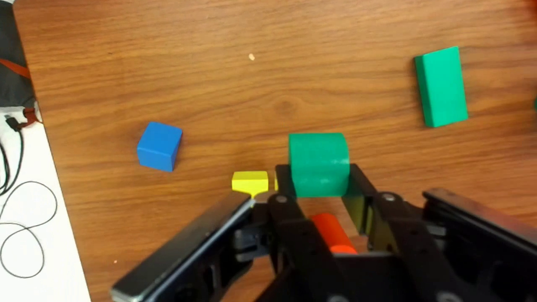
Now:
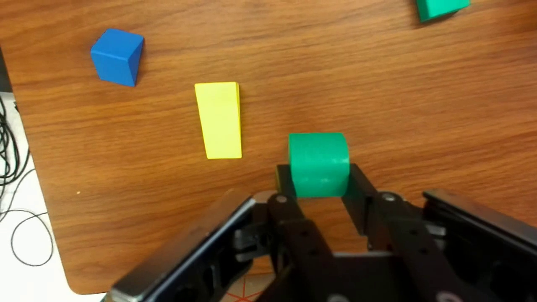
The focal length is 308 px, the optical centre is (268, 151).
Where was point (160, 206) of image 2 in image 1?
hidden
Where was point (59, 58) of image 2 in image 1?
[103, 145]
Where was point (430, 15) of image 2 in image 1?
[434, 125]
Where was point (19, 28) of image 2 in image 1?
[66, 118]
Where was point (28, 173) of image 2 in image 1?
[18, 186]
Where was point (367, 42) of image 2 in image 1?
[380, 139]
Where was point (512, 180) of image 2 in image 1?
hidden
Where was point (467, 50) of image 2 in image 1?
[463, 149]
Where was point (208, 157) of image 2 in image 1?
hidden
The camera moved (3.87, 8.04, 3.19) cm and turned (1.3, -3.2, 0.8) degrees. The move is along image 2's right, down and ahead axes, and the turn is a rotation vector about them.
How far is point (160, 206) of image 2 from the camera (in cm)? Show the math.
Match in image 1: hidden, so can't triangulate
Estimated depth ≈ 27.7 cm
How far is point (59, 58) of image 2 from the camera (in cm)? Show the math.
Match in image 1: (103, 145)
Lens distortion: small
Corrected for the turn = (103, 145) rotated by (-1.3, 3.2, -0.8) degrees = (125, 154)
Disparity in y = 154 − 58 = 96 px
Pixels from centre = 154 − 151 = 3 px
Depth = (focal length × move down − pixels from centre × move ahead) / disparity = (308 × 8.04 − 3 × 3.19) / 96 = (2476.32 − 9.57) / 96 = 2466.75 / 96 = 25.7 cm
